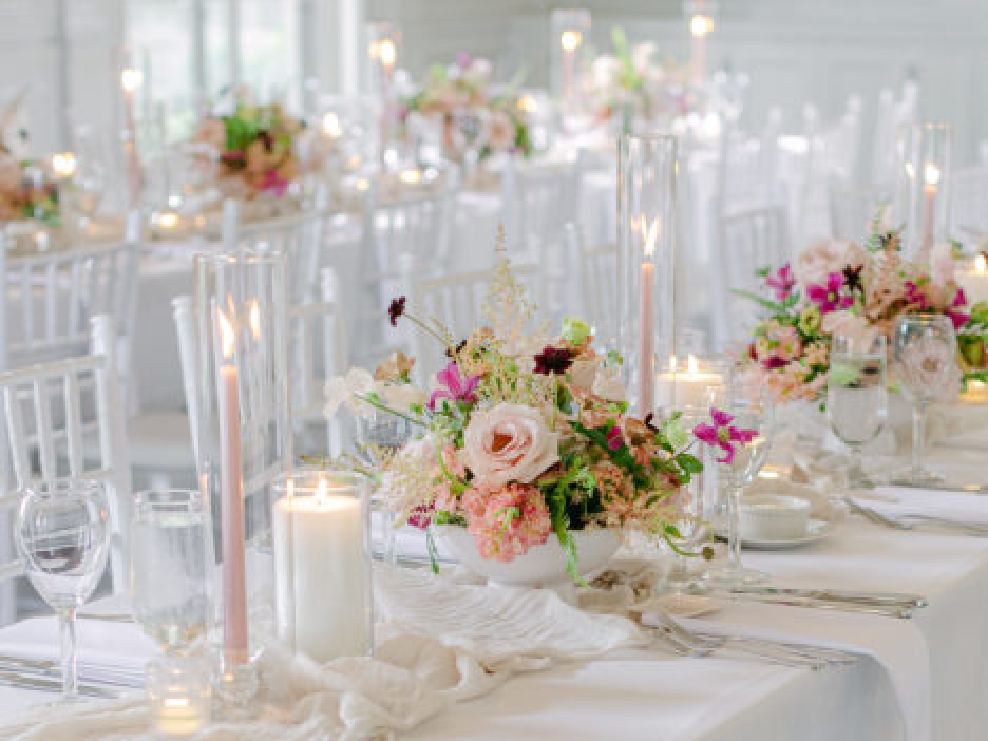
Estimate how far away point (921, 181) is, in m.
4.109
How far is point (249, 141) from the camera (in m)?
6.199
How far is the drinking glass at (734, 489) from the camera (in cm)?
276.4
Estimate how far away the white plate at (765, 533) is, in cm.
296.7
